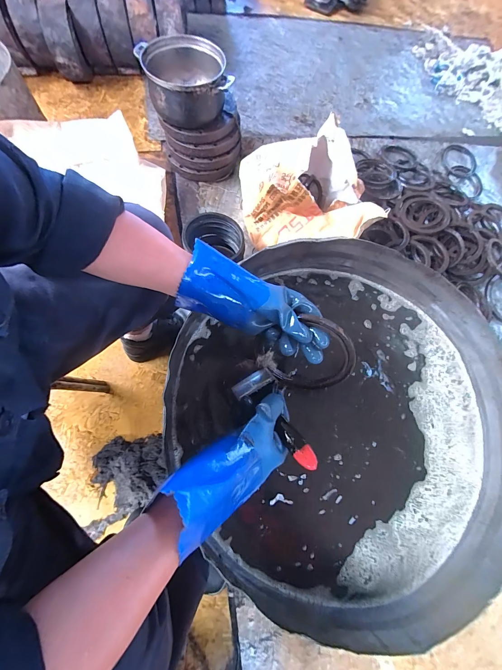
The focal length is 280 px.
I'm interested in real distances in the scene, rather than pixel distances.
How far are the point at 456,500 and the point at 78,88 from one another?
1.64 m

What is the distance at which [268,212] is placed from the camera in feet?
2.52

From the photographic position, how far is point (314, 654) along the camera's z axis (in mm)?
629

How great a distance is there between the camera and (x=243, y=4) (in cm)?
125.0

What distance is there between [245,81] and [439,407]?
4.385ft

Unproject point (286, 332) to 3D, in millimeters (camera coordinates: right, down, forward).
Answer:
(46, -4, 365)

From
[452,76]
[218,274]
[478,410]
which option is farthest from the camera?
[452,76]

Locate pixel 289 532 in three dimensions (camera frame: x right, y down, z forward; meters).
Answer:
(0.059, 0.303, 0.427)

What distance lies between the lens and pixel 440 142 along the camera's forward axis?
0.99 m

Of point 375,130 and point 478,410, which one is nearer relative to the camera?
point 478,410

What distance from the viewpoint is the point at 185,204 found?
87.9 cm

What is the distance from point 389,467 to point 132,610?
40.5 cm

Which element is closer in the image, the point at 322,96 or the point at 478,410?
the point at 478,410

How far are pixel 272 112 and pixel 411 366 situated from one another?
1.04 metres

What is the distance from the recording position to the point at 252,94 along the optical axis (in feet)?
3.50

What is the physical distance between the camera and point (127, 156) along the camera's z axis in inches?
32.78

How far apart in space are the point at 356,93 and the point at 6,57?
3.717 feet

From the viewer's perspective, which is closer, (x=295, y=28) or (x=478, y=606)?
(x=478, y=606)

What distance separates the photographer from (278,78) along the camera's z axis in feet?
3.63

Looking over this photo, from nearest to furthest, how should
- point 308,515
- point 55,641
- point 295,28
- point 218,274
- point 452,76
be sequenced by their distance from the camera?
point 55,641 → point 218,274 → point 308,515 → point 452,76 → point 295,28

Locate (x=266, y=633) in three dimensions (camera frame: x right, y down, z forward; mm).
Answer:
(35, 672, 626)

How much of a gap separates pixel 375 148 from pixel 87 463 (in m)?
1.30

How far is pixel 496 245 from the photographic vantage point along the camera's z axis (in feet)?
2.85
